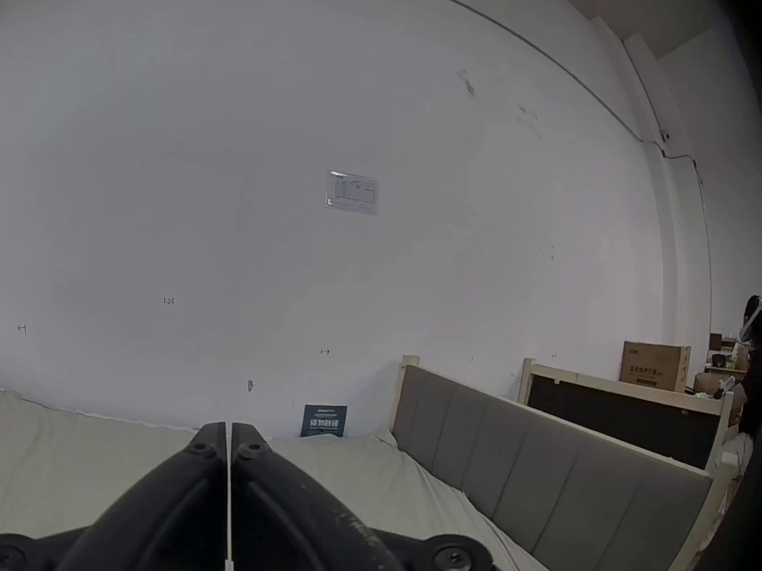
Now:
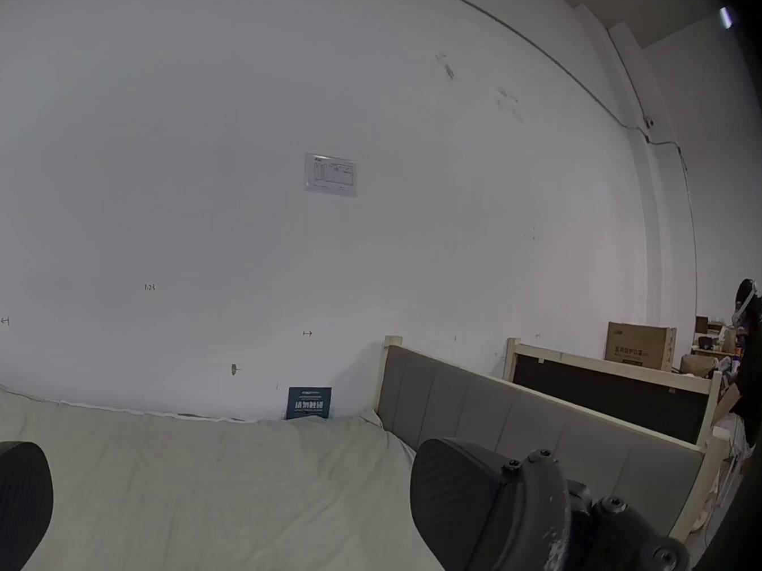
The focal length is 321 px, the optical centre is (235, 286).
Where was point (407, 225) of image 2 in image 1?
[426, 244]
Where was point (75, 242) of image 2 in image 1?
[94, 253]
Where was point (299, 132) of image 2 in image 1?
[320, 149]
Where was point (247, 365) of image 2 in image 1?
[263, 381]
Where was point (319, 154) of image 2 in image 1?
[340, 171]
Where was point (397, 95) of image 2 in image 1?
[418, 113]
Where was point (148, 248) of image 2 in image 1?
[168, 262]
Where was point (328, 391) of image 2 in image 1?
[343, 410]
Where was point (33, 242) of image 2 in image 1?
[53, 252]
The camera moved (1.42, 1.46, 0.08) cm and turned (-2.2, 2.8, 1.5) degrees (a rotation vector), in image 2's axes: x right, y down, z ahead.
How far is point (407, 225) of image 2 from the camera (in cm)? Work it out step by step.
In image 1: (426, 244)
Lens distortion: too large to triangulate
Depth by eye ≈ 123.9 cm
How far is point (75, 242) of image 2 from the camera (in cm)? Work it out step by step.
In image 1: (94, 253)
Lens distortion: too large to triangulate
Depth by eye ≈ 114.9 cm
